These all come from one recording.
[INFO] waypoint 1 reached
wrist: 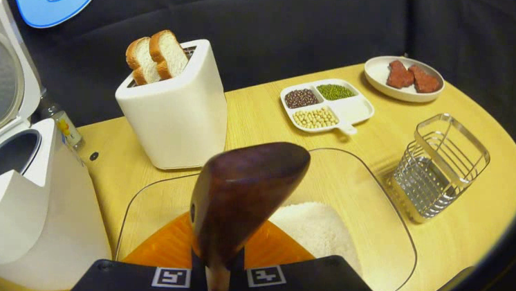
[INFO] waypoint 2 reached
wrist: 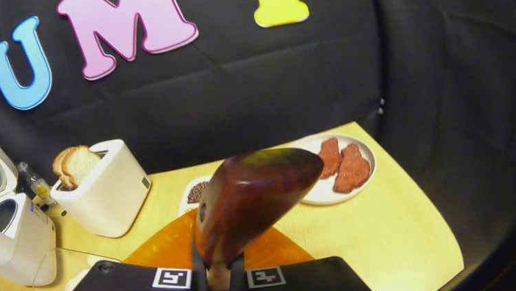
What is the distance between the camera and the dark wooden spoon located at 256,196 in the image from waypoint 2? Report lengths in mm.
65 mm
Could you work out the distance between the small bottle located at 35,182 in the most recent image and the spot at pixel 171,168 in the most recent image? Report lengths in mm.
482 mm
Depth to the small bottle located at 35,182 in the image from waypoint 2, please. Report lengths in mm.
416 mm
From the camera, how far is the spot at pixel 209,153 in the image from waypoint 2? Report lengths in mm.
694 mm
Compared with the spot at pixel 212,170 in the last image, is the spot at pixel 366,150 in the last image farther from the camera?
no
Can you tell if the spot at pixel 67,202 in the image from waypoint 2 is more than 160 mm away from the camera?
yes
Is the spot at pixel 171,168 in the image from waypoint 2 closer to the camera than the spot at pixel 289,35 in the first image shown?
no
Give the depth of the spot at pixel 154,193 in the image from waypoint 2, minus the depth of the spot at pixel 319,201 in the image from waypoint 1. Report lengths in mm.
238 mm
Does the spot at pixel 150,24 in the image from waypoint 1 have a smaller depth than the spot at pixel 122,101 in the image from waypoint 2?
yes
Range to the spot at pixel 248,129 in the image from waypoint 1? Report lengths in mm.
406 mm
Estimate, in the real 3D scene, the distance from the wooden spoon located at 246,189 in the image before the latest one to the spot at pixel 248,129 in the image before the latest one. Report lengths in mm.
348 mm
